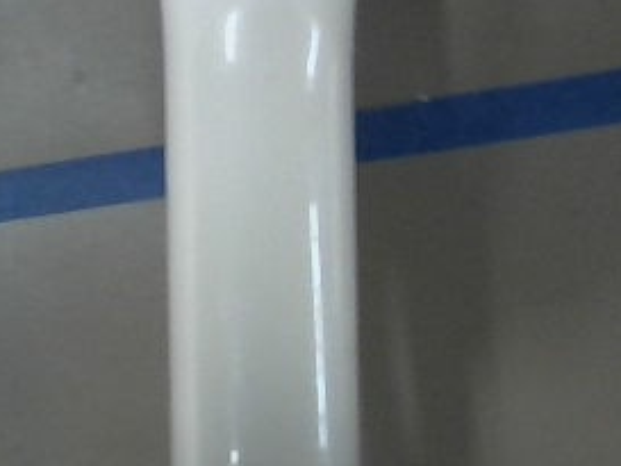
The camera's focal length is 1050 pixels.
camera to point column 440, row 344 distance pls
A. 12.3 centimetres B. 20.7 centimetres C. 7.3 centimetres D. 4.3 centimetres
B
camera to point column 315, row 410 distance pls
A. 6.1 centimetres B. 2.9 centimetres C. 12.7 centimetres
C
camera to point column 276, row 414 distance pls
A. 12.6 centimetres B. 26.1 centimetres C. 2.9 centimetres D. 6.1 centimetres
A
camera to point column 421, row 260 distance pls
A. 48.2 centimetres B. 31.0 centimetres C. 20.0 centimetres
C
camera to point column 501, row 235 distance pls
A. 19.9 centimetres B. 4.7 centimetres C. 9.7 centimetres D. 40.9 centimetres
A
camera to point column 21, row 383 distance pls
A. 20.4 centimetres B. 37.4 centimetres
A
